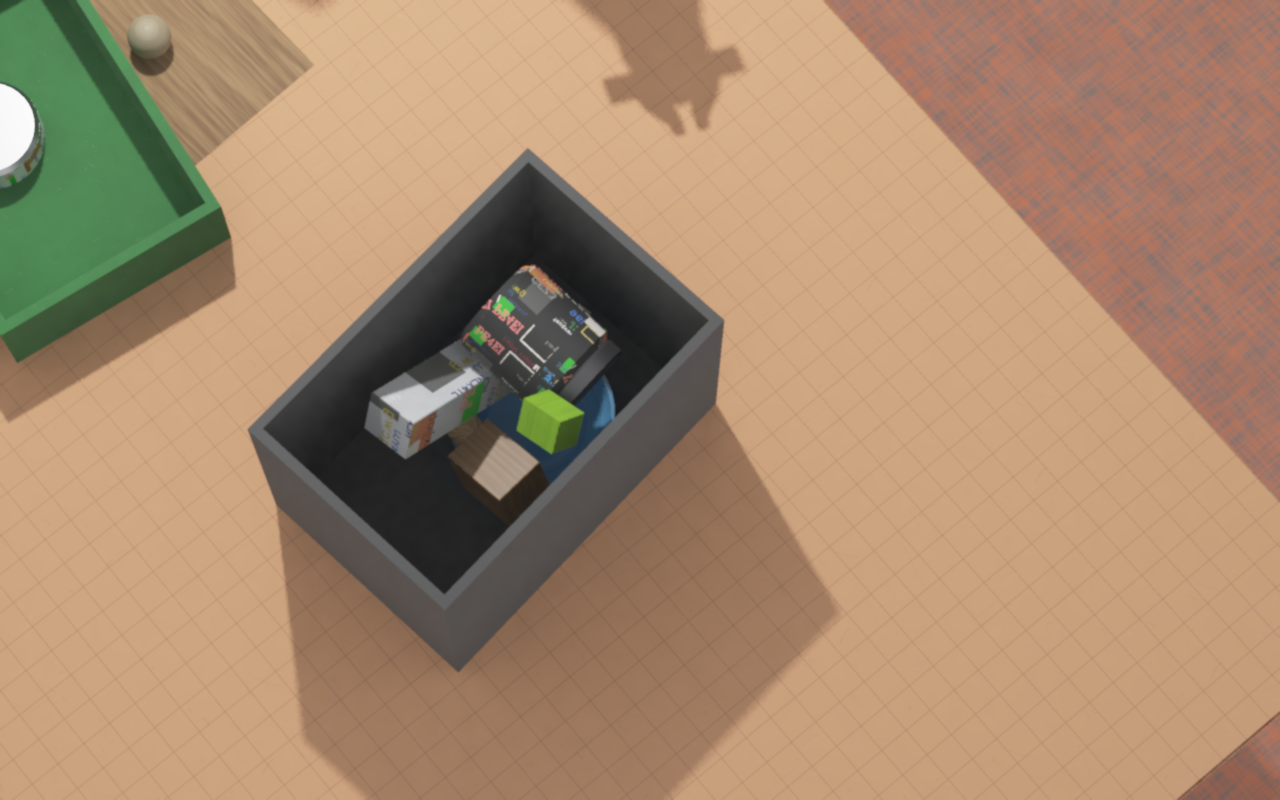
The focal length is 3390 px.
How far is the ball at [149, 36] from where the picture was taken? 2.77 m
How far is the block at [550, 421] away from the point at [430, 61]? 0.42 m
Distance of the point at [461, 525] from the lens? 2.68 m
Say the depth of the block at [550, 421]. 2.51 m
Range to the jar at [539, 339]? 2.54 m
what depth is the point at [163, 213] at 2.76 m
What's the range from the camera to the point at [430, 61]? 2.80 m
